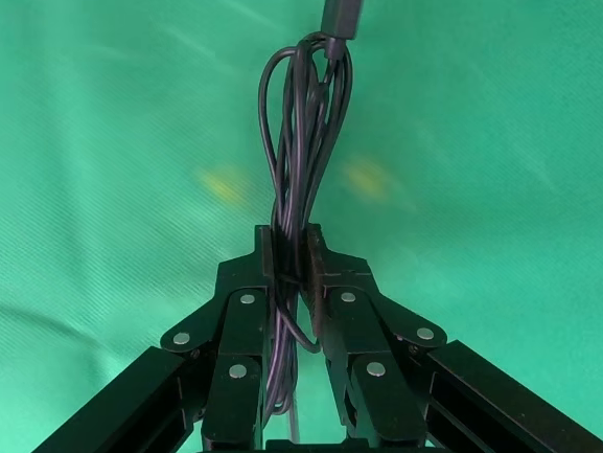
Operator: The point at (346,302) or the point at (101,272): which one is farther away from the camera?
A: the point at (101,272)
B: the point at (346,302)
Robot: A: the point at (101,272)
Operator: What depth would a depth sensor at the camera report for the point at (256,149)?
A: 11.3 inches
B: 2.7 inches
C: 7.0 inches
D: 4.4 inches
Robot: C: 7.0 inches
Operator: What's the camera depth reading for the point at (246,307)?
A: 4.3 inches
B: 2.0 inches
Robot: A: 4.3 inches
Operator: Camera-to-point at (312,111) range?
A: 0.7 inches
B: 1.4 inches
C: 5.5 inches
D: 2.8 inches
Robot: C: 5.5 inches
